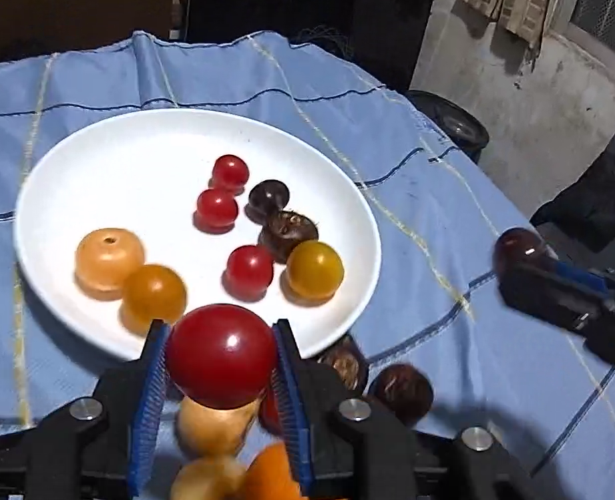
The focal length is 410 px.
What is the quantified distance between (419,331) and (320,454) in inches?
9.50

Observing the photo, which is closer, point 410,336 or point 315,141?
point 410,336

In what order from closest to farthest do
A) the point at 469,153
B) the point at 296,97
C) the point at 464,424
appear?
the point at 464,424 < the point at 296,97 < the point at 469,153

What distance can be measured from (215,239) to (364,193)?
17.1 cm

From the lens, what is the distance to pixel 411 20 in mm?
1433

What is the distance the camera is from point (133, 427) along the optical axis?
0.232 ft

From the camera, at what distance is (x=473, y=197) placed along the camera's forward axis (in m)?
0.444

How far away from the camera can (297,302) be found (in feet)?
0.901

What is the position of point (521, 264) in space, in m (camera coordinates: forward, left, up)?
(0.152, -0.088, -0.007)

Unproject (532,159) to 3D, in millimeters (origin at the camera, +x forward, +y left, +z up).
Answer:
(1388, -885, 323)

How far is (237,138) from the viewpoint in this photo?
365 mm

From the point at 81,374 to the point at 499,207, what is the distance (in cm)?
45.1

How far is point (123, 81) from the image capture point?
1.376 ft

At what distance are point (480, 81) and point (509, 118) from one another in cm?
19.3

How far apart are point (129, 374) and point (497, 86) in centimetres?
168.8

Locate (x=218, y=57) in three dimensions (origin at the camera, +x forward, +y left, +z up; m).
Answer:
(0.517, 0.116, 0.269)

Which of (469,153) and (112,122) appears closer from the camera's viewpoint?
(112,122)

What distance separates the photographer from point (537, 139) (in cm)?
134.7

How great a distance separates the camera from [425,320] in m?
0.306

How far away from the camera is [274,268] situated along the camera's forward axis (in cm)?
28.9

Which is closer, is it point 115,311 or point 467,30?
point 115,311

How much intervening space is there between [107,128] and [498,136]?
61.05 inches

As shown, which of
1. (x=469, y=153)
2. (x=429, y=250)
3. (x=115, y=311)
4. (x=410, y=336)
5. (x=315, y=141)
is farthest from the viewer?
(x=469, y=153)
